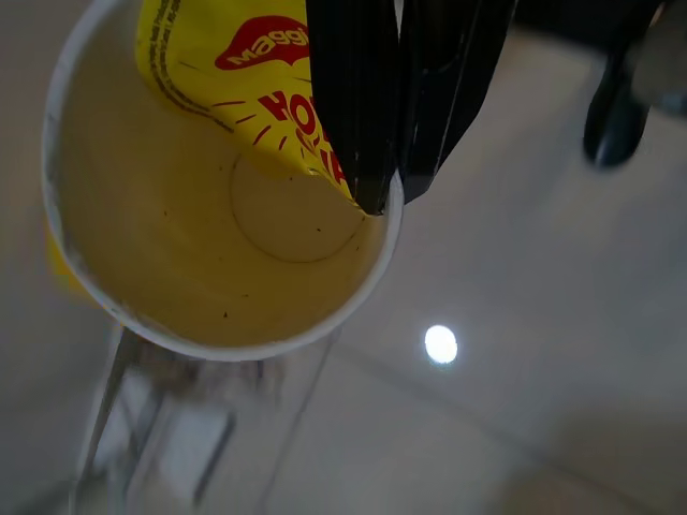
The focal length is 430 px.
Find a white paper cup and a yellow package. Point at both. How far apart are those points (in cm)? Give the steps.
White paper cup: pixel (165, 211), depth ≈ 14.4 cm
Yellow package: pixel (228, 59), depth ≈ 11.1 cm
Difference in the image plane ≈ 4.7 cm
Depth difference = 14.4 − 11.1 = 3.3 cm
Straight-line distance = √(difference in the image plane² + depth difference²) = √(4.7² + 3.3²) = 5.7 cm
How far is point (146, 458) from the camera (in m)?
0.834
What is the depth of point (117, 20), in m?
0.097
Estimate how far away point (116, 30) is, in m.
0.099
